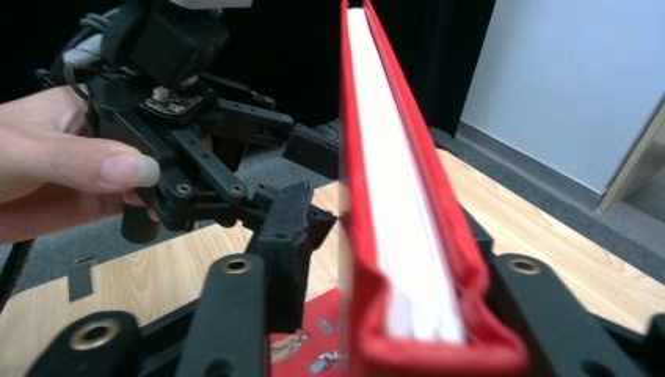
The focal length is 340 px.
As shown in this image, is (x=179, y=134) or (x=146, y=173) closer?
(x=146, y=173)

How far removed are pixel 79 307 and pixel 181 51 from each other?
1.032 feet

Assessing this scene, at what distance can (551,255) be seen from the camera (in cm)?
38.7

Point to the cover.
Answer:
[449, 220]

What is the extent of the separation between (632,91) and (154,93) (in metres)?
1.491

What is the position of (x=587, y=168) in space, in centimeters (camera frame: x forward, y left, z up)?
(133.8, -101.4, 7.8)

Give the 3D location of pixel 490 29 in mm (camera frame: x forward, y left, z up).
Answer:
(1494, -702, 704)

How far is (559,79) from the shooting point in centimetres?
131.7

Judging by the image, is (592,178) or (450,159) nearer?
(450,159)

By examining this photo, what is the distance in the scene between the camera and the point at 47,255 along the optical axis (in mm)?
1198

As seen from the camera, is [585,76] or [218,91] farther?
[585,76]

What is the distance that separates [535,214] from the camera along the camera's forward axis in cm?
44.3

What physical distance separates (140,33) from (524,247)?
0.421m

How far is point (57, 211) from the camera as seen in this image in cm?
19.4

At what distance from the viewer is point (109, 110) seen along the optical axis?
0.470ft

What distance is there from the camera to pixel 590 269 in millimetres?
371

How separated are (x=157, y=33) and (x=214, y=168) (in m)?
0.063

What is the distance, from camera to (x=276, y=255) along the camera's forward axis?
0.232 feet
